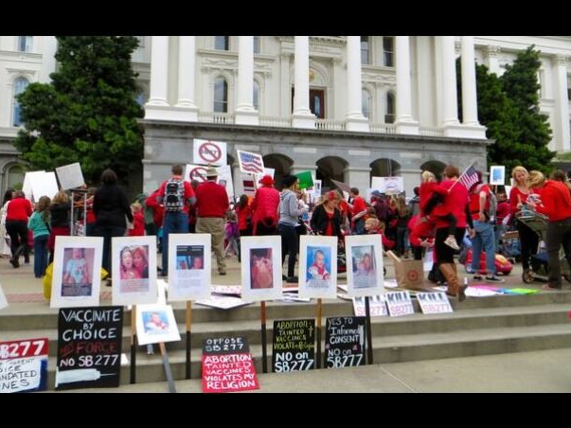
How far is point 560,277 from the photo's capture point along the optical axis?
7316 millimetres

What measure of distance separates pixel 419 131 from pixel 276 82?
10.5 meters

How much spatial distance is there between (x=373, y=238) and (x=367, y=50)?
30764 mm

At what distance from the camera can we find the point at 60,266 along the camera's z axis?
4.23 metres

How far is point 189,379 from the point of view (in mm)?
4525

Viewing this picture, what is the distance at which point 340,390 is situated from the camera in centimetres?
421

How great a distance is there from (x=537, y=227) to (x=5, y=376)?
8353 millimetres

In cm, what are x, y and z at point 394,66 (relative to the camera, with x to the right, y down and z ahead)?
(844, -1141, 3255)

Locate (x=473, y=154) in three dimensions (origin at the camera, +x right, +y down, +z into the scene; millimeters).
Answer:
(12400, -3895, 27653)

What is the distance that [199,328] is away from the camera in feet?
17.3

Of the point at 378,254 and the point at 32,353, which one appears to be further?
the point at 378,254

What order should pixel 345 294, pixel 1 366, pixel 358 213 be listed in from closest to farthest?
pixel 1 366 → pixel 345 294 → pixel 358 213

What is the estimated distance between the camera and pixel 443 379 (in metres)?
4.57

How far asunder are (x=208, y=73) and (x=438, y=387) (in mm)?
28143

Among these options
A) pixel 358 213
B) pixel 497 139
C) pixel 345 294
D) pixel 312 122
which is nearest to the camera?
pixel 345 294

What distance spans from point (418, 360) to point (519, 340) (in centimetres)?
151

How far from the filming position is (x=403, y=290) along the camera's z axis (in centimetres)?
700

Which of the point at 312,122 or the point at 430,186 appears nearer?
the point at 430,186

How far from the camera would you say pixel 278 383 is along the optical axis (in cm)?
441

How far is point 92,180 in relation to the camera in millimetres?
26582

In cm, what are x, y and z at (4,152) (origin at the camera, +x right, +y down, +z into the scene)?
(-2173, -472, 3239)

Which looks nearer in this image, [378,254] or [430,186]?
[378,254]

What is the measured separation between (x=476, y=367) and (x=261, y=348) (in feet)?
8.30
